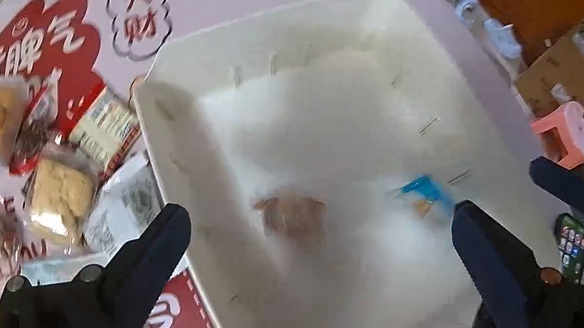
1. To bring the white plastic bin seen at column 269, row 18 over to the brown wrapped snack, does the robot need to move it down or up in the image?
down
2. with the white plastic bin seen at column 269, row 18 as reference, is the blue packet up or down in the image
down
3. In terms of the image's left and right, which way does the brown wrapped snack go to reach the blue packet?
right
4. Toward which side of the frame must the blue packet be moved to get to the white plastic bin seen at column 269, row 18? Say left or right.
left
